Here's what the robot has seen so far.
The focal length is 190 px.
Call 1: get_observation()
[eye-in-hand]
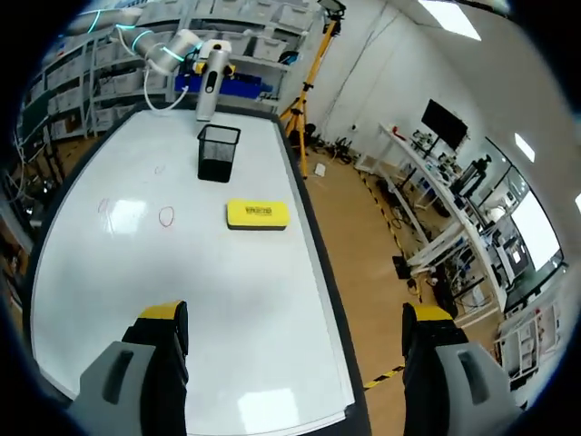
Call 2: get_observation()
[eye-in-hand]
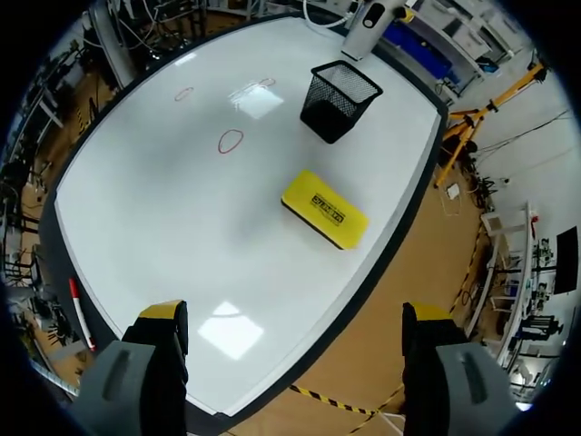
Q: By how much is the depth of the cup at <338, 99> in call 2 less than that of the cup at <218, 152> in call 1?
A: 132 mm
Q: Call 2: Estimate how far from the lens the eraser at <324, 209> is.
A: 228 mm
